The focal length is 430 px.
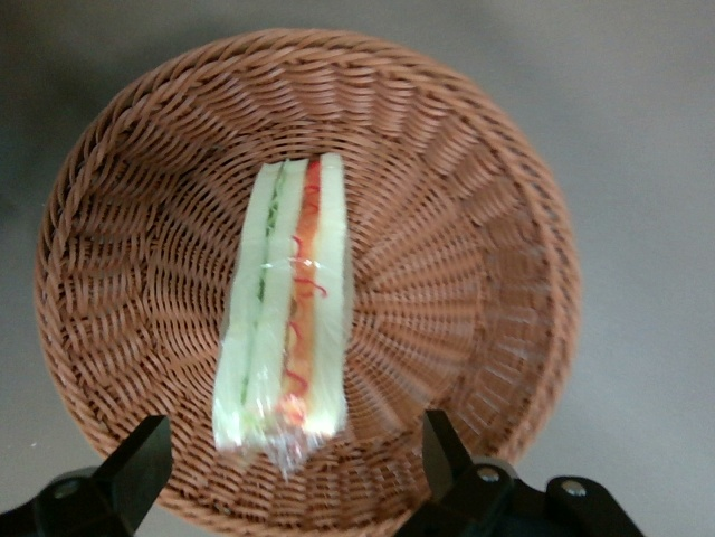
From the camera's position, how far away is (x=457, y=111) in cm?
22.1

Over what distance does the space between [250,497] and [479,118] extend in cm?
26.2

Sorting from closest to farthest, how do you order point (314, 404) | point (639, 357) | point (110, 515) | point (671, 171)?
point (110, 515)
point (314, 404)
point (671, 171)
point (639, 357)

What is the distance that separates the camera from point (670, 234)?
28.8cm

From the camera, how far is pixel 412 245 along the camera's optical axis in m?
0.276

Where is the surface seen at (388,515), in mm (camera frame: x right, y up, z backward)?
(17, -150, -269)

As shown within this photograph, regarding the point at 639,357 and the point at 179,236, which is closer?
the point at 179,236

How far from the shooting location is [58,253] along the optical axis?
22.6 cm

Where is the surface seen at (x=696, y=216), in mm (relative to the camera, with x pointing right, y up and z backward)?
(223, 38, -286)

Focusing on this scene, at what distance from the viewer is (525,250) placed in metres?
0.248

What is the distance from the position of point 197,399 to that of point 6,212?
0.170 meters

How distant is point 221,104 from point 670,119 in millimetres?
275

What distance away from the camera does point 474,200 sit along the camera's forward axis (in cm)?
26.3

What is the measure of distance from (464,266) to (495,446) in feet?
0.366

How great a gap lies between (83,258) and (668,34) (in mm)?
368

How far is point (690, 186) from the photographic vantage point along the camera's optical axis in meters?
0.282

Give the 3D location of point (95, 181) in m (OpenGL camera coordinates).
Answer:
(-0.139, 0.049, -0.226)

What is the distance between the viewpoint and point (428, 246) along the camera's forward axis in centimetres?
27.6

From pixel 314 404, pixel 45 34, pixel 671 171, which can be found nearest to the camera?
pixel 314 404

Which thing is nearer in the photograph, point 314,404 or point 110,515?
point 110,515

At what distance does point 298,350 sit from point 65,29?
24.0 cm

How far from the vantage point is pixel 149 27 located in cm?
25.5

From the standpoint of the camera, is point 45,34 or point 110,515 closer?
point 110,515
